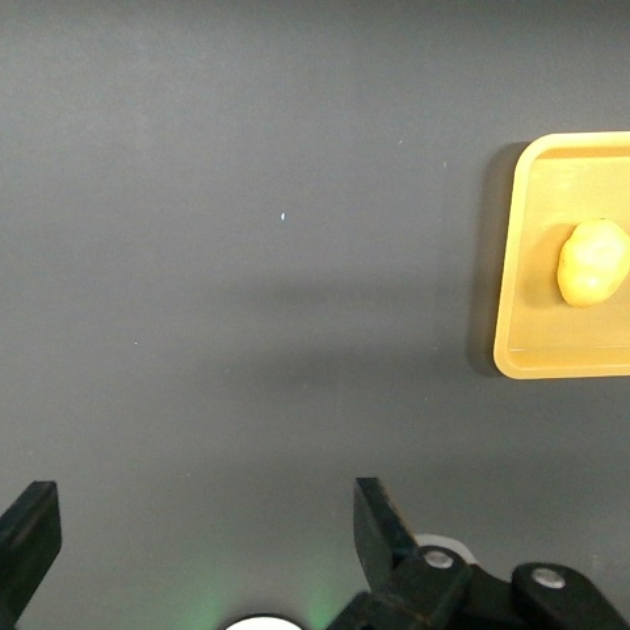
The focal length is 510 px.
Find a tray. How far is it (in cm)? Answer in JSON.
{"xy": [513, 261], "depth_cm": 54.2}
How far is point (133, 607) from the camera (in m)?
0.70
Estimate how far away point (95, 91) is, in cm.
51.1
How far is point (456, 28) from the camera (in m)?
0.50
